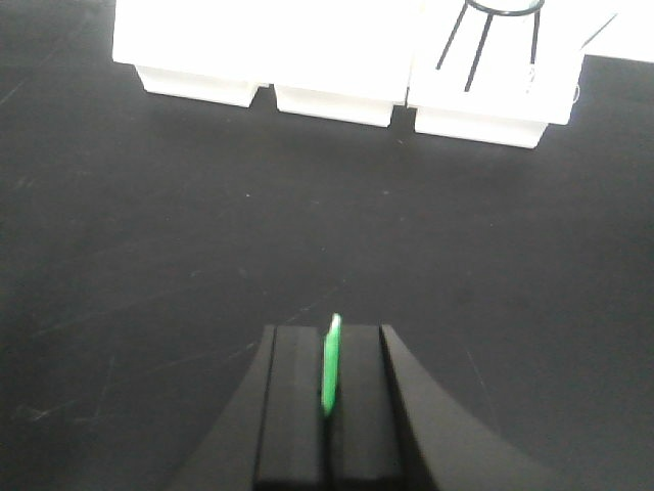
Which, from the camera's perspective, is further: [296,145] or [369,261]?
[296,145]

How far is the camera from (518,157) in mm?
540

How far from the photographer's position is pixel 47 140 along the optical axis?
1.786ft

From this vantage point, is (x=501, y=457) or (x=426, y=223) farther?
(x=426, y=223)

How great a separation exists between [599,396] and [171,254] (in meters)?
0.360

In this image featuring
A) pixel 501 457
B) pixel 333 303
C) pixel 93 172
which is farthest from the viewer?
pixel 93 172

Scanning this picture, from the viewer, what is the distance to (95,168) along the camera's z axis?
51.7cm

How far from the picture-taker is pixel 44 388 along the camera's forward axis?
0.368m

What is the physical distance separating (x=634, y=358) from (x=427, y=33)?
34.4 centimetres

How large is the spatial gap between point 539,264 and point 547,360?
0.093 m

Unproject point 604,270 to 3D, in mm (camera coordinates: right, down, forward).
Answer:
(243, 37, 446)

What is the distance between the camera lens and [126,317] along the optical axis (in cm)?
40.6

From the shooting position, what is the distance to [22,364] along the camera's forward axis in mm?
379

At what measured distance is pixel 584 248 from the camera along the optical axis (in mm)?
462

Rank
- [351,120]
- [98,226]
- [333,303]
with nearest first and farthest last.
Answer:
[333,303] → [98,226] → [351,120]

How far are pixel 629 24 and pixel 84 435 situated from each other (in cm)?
73.6

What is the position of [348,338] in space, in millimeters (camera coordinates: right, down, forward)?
(5, 24, 112)

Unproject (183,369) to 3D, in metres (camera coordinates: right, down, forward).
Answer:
(-0.107, 0.106, 0.378)

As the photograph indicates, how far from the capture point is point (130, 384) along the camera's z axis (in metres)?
0.370

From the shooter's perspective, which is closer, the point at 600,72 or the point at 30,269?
the point at 30,269

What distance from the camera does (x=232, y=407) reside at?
8.8 cm

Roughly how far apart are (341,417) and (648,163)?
0.573 m

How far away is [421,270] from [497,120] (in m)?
0.192
